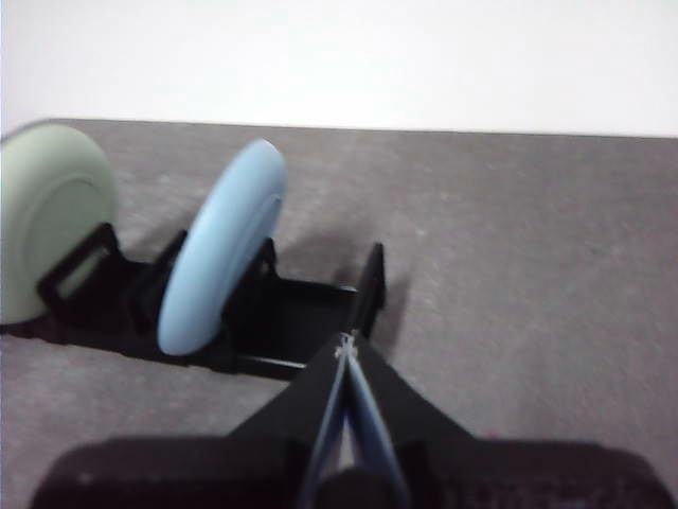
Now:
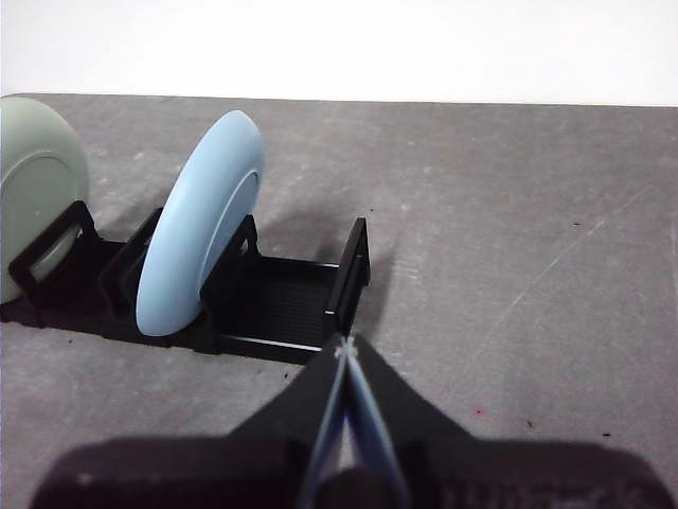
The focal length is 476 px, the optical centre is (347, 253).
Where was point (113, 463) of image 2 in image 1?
on the gripper
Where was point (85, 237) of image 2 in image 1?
[109, 256]
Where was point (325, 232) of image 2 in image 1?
[342, 256]
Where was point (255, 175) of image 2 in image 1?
[277, 199]
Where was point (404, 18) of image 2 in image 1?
[422, 50]
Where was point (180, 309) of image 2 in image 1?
[200, 327]
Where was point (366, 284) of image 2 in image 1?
[381, 308]
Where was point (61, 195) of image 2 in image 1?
[89, 217]
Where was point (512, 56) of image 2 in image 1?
[528, 87]
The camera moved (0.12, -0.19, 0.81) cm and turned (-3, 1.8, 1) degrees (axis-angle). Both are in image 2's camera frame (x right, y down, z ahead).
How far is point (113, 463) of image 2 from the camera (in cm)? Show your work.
Same point in image 1: it moves with the camera, so can't triangulate
Depth by eye ≈ 5.3 cm
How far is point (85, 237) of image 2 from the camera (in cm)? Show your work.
Same point in image 1: (109, 256)
Lens distortion: small
With the camera's turn undone = (109, 256) rotated by (3, -1.8, -1) degrees = (90, 235)
Disparity in x = 90 - 85 = 5 px, too small to triangulate
Depth by eye ≈ 51.0 cm
